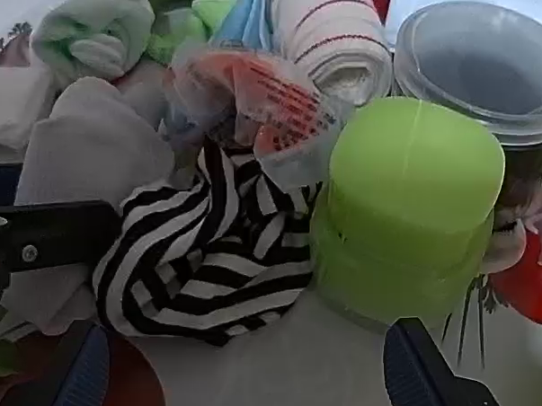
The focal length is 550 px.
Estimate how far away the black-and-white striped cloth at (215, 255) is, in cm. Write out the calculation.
Real size ≈ 6.4 cm
Endpoints: (122, 215), (300, 292)
Apparent size = √((300 − 122)² + (292 − 215)²) = 194 px
Depth = focal length × real size / apparent size = 550 × 6.4 / 194 = 18.1 cm
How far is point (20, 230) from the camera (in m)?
0.141
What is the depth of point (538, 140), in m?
0.159
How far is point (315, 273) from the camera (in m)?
0.181
